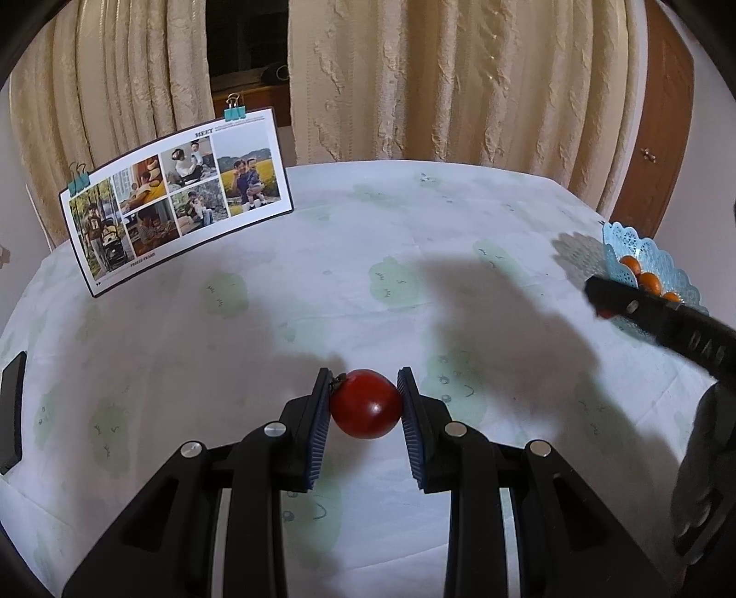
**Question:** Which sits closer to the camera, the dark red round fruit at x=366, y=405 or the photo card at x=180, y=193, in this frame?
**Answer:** Closer: the dark red round fruit

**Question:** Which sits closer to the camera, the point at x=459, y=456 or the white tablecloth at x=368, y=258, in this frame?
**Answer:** Closer: the point at x=459, y=456

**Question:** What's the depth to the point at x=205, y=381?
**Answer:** The depth is 17.1 centimetres.

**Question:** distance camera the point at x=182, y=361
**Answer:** It's about 18.1 centimetres away.

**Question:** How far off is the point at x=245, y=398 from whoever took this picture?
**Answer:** About 16.5 centimetres from the camera.

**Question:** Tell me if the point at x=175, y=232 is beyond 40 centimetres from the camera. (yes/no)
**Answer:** No

